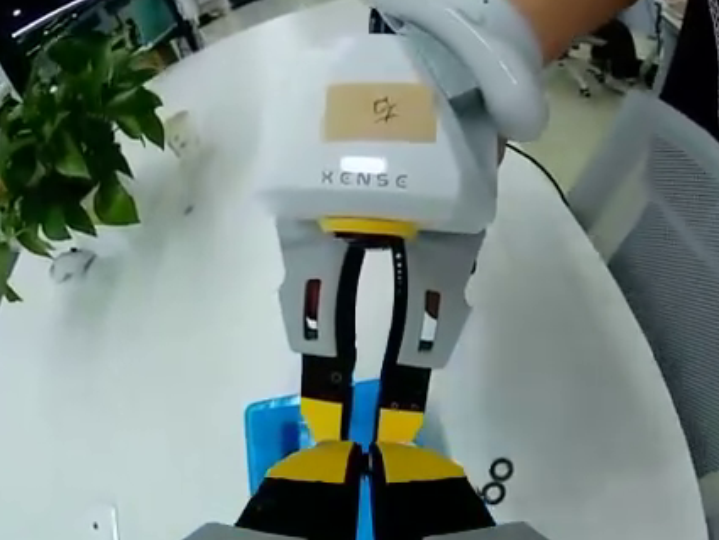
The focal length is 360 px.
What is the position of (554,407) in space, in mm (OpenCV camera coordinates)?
(159, 111, 246)

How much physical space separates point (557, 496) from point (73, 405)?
564 millimetres

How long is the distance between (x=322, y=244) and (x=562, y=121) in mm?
1958

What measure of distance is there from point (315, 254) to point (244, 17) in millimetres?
5445

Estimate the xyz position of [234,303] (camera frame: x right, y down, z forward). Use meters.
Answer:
(-0.139, 0.037, 0.379)

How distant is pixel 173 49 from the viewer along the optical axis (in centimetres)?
210.0

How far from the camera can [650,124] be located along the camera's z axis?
0.238 m

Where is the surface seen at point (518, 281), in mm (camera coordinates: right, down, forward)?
(152, 11, 318)

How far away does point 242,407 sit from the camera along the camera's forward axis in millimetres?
308

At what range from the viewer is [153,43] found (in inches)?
43.95

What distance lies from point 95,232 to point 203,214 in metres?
0.167

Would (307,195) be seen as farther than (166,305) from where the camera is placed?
No

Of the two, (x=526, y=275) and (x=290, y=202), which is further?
(x=526, y=275)

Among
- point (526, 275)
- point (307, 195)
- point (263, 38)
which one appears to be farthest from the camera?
point (263, 38)

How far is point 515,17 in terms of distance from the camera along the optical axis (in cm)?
6.4

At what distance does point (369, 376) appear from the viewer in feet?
0.986

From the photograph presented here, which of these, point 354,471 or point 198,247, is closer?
point 354,471

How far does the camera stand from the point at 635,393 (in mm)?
228

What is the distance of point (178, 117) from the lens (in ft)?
1.814

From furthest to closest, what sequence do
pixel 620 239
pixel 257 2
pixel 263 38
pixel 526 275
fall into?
pixel 257 2 > pixel 263 38 > pixel 620 239 > pixel 526 275

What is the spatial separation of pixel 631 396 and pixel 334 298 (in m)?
0.274

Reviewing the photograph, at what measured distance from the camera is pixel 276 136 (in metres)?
0.081

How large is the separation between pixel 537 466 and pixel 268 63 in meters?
1.003
